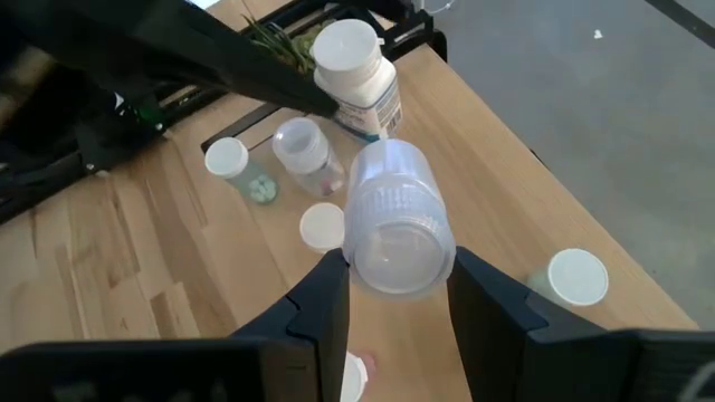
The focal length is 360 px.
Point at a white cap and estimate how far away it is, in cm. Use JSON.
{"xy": [227, 154], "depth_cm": 22.7}
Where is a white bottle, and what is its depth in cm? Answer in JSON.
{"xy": [355, 74], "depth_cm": 21.4}
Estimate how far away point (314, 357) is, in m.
0.061
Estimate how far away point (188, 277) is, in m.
0.429
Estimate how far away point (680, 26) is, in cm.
138.5
